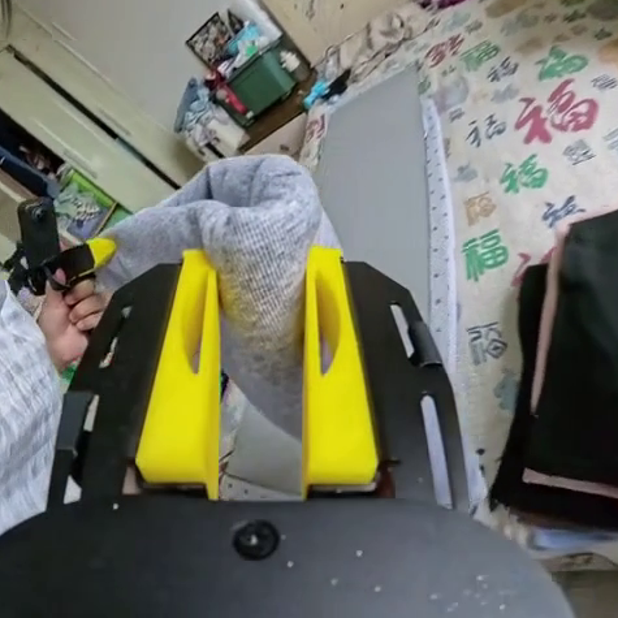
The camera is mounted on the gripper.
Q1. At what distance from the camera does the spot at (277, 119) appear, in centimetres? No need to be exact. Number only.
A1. 176

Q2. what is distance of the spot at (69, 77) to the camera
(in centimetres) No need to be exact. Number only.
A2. 180

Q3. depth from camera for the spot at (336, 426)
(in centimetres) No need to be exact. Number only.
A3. 7

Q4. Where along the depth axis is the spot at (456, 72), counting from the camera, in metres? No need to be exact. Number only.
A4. 0.93

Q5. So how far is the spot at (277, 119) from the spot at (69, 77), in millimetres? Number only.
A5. 1556

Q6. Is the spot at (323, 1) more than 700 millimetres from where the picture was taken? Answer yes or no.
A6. Yes

